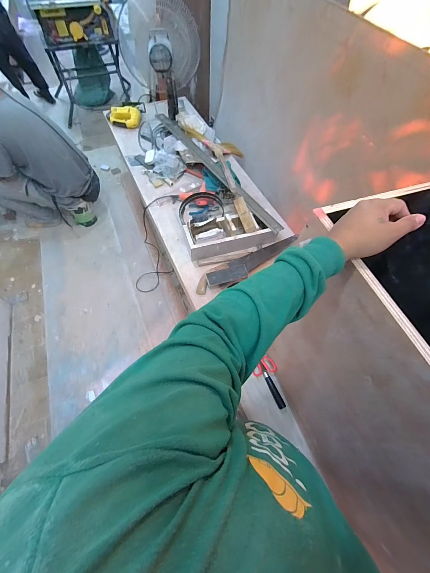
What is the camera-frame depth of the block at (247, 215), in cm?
115.3
